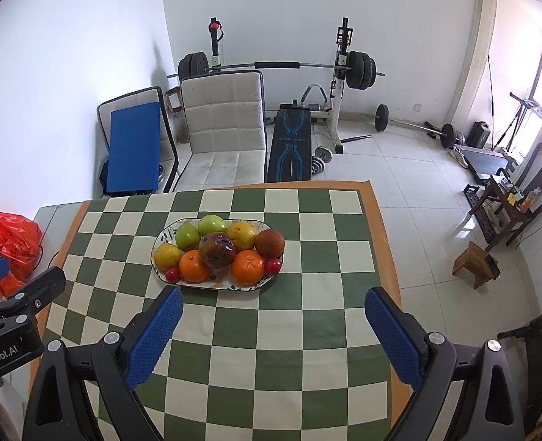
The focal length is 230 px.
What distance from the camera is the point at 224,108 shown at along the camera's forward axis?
102.9 centimetres

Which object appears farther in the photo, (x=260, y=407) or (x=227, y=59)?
(x=227, y=59)

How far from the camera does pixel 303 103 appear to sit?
2027 mm

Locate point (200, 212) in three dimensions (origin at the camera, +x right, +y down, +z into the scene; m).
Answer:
(-0.173, -0.019, 0.552)

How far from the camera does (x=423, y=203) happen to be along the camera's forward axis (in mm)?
1512

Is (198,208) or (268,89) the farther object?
(268,89)

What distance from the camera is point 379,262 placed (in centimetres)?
45.8

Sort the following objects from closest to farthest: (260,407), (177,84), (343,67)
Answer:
(260,407) → (343,67) → (177,84)

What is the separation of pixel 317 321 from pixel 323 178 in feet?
4.577

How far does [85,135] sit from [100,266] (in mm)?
875

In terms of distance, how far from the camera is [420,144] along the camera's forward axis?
2010 mm

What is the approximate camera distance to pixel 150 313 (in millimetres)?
85

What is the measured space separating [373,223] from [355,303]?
0.203m

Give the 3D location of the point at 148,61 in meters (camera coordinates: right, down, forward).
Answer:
(-0.955, -1.237, 1.326)

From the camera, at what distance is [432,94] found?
1.829 metres

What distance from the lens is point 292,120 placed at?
1.792 m

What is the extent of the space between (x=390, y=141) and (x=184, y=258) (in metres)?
2.251
